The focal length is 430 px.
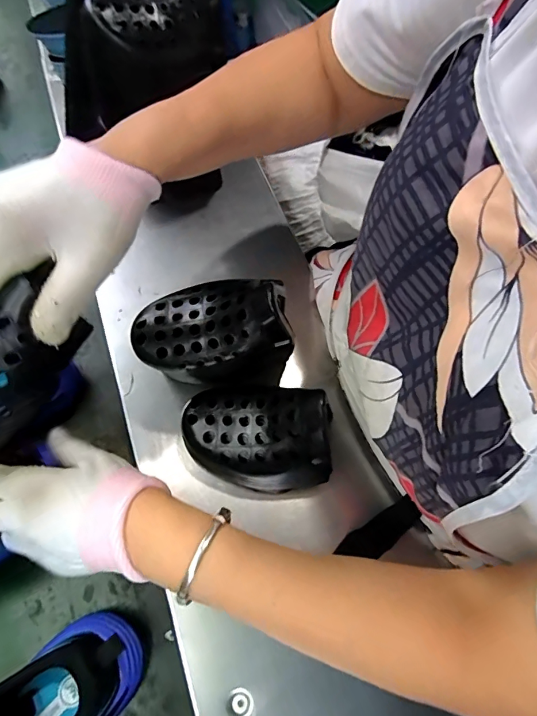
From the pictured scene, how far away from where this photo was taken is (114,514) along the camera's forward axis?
25.9 cm

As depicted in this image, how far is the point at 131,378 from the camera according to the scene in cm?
41.7

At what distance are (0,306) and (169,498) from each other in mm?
151

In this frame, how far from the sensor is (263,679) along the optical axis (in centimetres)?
32.6

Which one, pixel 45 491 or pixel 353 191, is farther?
pixel 353 191

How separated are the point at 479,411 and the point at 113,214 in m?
0.21

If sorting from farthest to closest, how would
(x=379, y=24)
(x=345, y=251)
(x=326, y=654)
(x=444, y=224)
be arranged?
(x=345, y=251), (x=379, y=24), (x=326, y=654), (x=444, y=224)

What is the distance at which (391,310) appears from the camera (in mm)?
281

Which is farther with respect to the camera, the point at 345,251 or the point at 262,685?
the point at 345,251

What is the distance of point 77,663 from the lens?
281 millimetres

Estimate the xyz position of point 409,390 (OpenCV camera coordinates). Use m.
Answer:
(0.085, 0.020, 0.258)

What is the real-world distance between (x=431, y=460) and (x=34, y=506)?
0.24 meters

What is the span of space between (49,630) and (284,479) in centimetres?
22.5

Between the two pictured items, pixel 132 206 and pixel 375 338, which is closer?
pixel 132 206

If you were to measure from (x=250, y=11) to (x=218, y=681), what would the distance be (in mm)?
1809

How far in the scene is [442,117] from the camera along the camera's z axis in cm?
20.4

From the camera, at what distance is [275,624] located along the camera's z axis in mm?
246

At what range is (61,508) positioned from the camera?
0.26 metres

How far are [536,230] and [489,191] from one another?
28mm

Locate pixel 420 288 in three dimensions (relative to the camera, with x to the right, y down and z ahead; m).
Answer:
(0.087, -0.040, 0.244)

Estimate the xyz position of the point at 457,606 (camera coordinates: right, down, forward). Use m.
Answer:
(0.101, 0.133, 0.228)

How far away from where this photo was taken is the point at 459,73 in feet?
0.67

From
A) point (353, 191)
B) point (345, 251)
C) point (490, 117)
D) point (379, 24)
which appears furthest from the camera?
point (353, 191)
